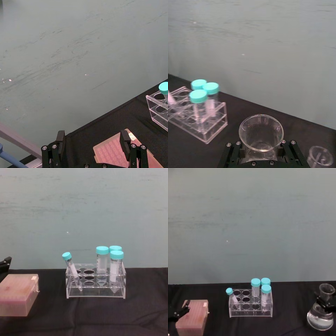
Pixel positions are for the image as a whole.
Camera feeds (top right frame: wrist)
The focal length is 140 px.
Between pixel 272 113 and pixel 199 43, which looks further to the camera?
pixel 199 43

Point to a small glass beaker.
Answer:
[319,156]

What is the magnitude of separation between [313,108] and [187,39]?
2.917ft

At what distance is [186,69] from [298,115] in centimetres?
89.8

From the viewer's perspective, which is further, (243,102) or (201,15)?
(201,15)

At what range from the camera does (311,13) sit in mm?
501

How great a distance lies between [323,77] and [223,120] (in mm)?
451

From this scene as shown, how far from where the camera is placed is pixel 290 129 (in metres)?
0.366

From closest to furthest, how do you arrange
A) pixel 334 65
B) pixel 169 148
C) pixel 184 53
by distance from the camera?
pixel 169 148, pixel 334 65, pixel 184 53

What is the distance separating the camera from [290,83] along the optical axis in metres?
0.678

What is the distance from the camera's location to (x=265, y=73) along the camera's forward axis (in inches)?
28.76

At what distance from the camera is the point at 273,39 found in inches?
24.53

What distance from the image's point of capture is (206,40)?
33.31 inches

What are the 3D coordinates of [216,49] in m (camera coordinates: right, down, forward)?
(-0.216, -0.208, 0.834)

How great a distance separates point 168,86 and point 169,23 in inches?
24.70

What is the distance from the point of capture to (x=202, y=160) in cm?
28.9

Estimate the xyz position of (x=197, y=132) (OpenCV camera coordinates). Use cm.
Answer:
(-14.0, 12.3, 35.2)

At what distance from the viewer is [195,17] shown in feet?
2.656
